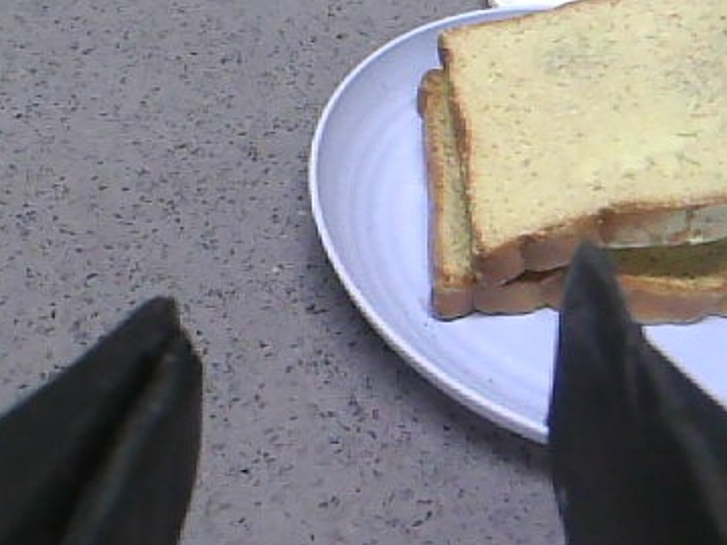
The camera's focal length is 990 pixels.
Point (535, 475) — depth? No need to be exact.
~318 millimeters
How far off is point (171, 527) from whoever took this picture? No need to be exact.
~112 millimeters
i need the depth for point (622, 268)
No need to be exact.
~342 millimeters
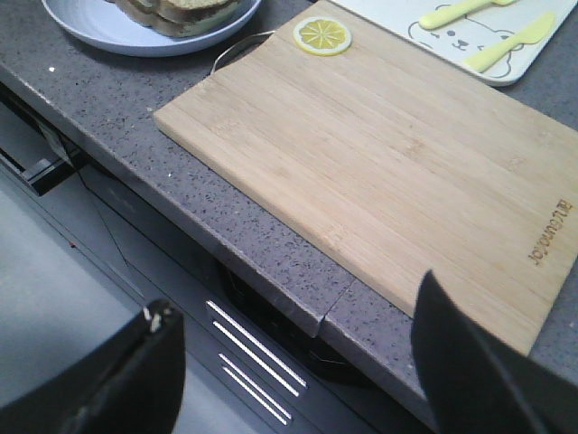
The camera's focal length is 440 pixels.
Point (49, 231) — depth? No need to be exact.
~1241 millimeters
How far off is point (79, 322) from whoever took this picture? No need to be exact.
~1105 millimeters
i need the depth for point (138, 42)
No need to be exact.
~444 millimeters
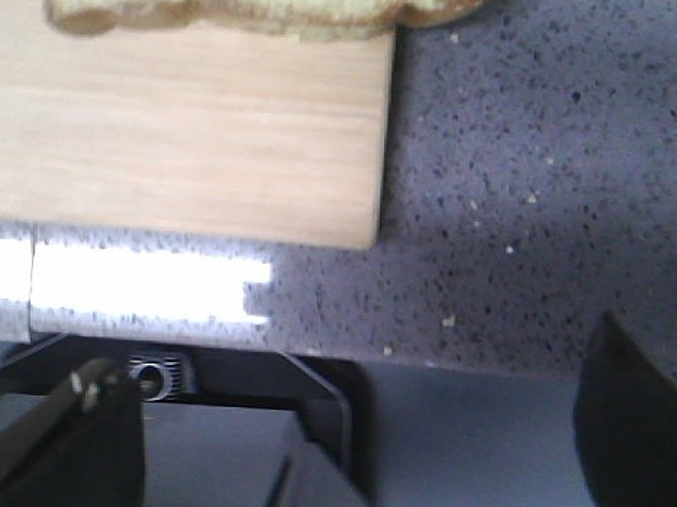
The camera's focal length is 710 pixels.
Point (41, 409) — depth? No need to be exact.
~98 millimeters
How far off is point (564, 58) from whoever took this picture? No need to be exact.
~229 millimeters
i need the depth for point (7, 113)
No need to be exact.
~223 millimeters
